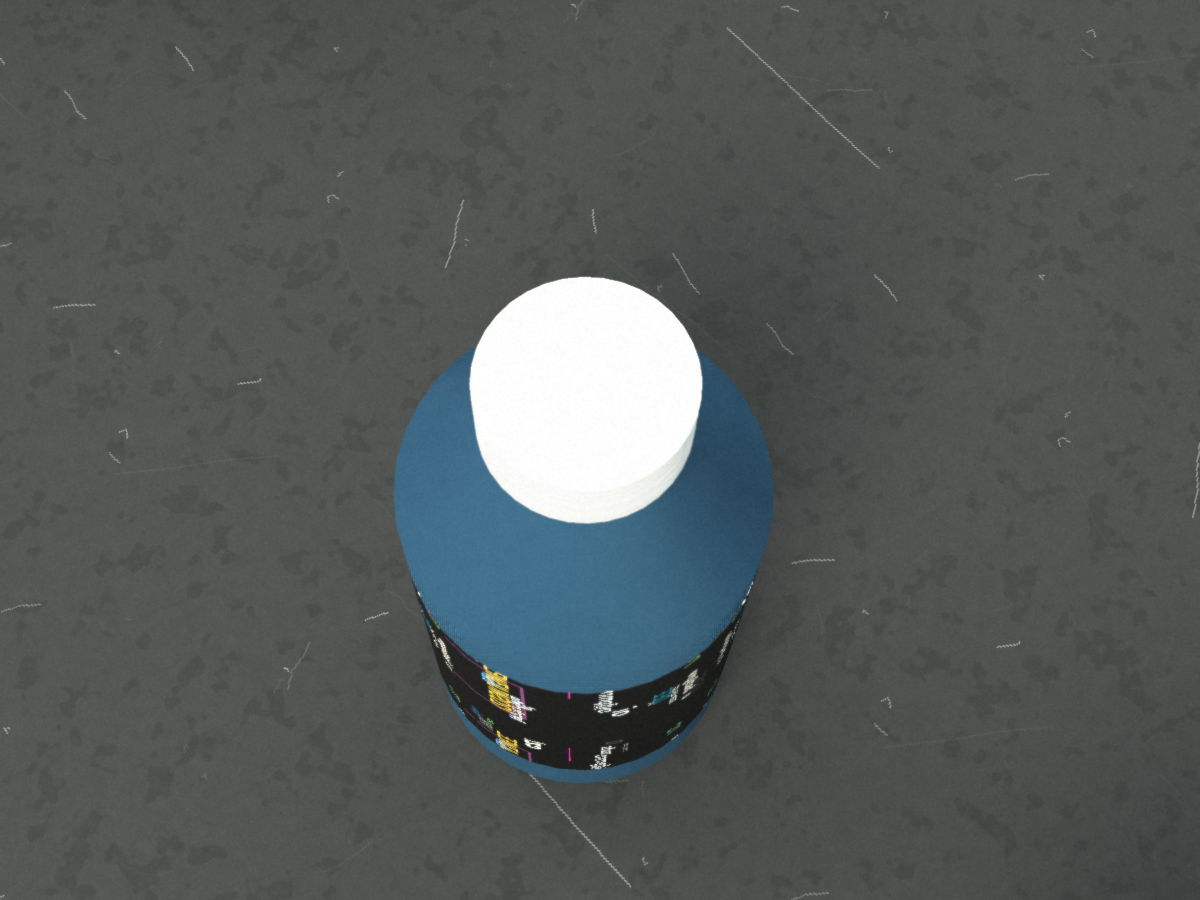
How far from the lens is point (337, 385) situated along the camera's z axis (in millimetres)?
372

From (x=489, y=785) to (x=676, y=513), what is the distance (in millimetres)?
120

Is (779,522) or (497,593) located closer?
(497,593)

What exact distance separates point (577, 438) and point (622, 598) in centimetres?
3.3

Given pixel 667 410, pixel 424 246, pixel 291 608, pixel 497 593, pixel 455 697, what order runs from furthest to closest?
pixel 424 246 → pixel 291 608 → pixel 455 697 → pixel 497 593 → pixel 667 410

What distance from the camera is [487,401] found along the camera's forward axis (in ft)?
0.738

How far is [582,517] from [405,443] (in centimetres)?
4.5

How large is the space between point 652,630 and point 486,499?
0.104 ft

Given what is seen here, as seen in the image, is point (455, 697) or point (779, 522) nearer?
point (455, 697)

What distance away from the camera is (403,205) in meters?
0.387

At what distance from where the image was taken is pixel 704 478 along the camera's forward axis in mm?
245

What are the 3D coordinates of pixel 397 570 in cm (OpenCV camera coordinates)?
(-4.2, 2.5, 35.8)

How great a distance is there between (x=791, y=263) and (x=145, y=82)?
15.2cm

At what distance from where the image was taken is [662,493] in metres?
0.238

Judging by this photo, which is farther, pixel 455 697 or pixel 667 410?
pixel 455 697

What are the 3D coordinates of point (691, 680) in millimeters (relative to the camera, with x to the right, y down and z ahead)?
(15, 38, 287)

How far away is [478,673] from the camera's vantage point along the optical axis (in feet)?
0.910

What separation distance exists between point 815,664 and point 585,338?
0.474 ft

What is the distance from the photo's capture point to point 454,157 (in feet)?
1.285

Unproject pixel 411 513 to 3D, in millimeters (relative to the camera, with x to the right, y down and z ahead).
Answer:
(-28, 9, 258)

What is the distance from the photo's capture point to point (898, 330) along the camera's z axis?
378mm

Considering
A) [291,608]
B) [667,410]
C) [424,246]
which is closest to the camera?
[667,410]

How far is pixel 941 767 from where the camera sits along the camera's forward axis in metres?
0.345
